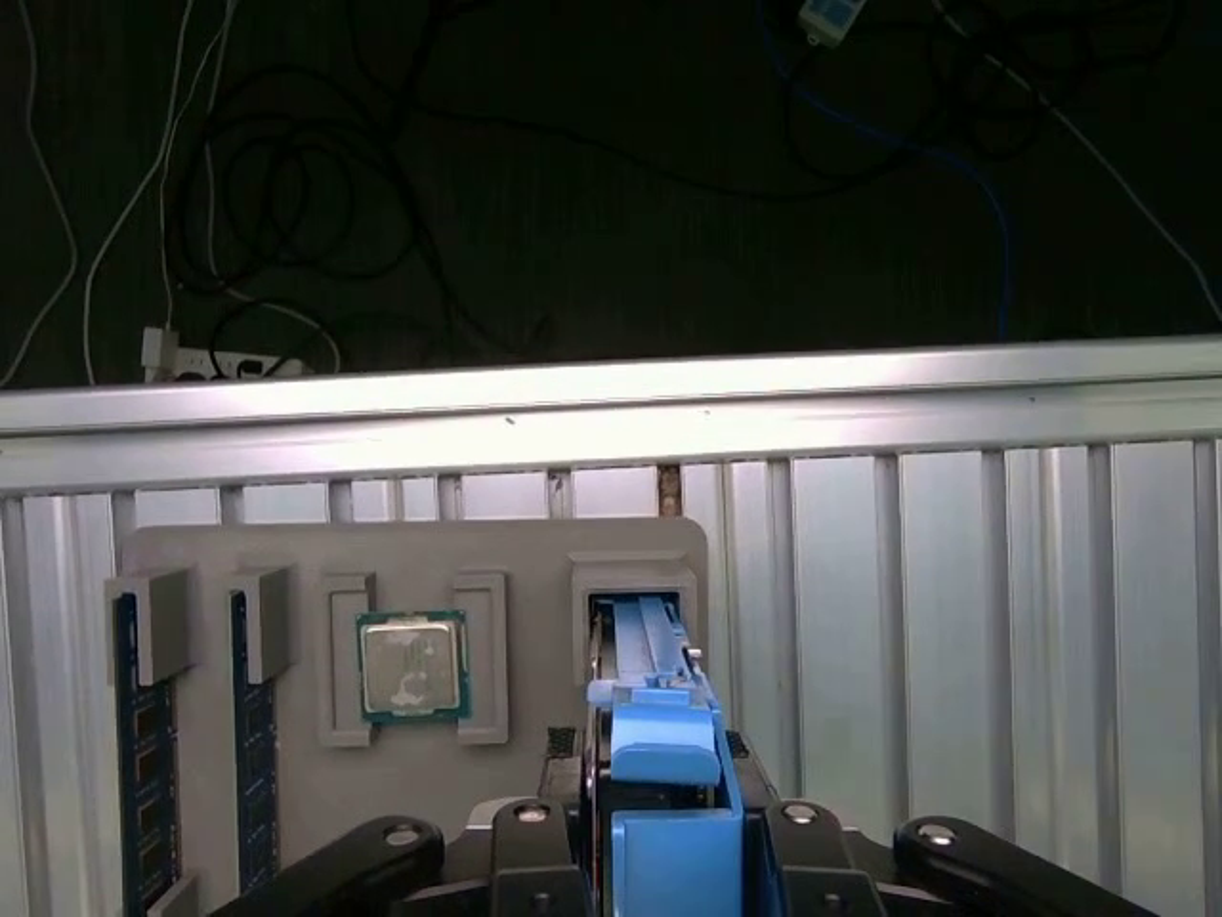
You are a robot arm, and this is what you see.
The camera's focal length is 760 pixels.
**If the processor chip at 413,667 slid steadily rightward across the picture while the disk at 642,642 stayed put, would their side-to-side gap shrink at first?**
yes

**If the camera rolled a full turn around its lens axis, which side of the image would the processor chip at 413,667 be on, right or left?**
left

